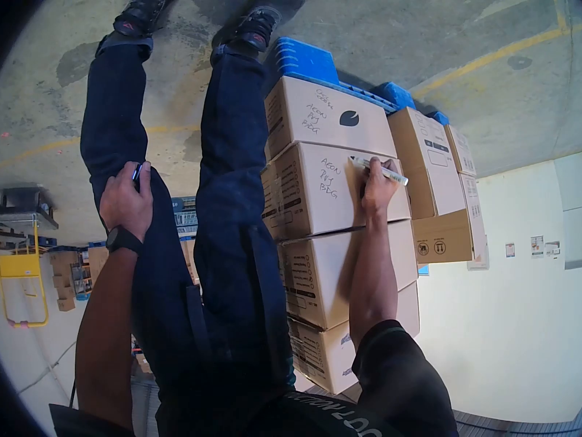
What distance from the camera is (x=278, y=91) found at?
46.6cm

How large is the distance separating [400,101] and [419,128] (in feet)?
0.493

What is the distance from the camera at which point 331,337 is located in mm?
397

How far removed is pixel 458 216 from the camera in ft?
2.464

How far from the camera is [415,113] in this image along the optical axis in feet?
2.041

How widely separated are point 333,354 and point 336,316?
0.286ft

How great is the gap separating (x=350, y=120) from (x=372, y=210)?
247 mm

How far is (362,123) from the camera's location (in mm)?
540

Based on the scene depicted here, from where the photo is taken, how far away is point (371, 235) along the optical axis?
1.373 feet

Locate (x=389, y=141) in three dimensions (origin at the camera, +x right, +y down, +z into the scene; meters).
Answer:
(0.293, -0.235, 0.601)

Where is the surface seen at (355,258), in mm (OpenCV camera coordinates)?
(126, 79, 424)

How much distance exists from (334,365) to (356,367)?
14.1 cm

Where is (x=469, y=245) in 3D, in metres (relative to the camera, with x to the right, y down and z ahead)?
(0.772, 0.120, 0.747)

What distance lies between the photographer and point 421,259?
3.093 ft

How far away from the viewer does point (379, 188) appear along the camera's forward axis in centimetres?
42.6

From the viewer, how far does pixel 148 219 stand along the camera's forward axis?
31.0cm

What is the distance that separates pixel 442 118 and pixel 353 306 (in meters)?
1.136

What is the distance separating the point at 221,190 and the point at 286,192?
0.482 ft
